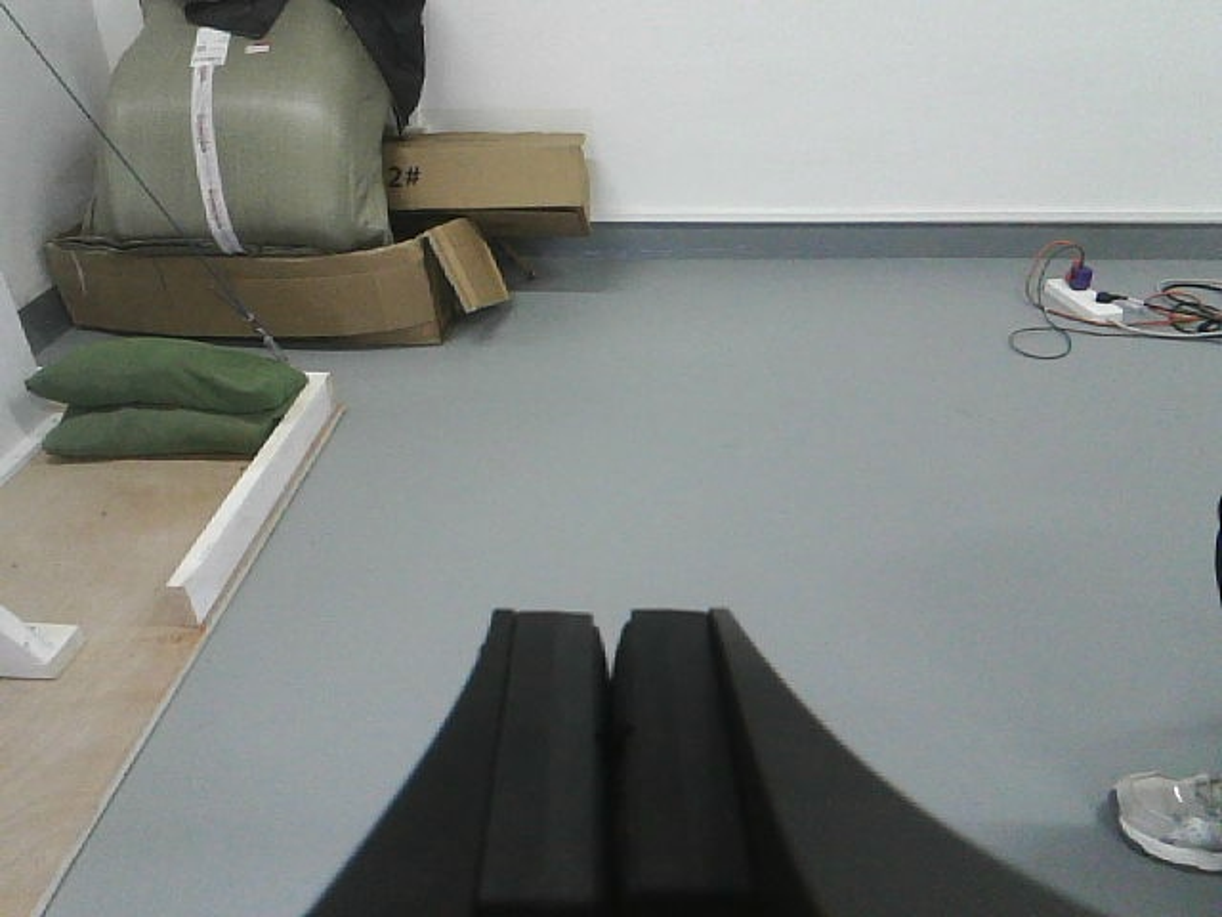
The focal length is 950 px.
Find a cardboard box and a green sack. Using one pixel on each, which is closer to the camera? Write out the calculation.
Cardboard box: pixel (396, 295), depth ≈ 215.0 cm
Green sack: pixel (125, 371), depth ≈ 175.8 cm
Comparison: 175.8 < 215.0
Closer to the camera: green sack
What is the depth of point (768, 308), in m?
2.369
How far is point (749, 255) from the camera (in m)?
2.650
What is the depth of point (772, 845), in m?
0.087
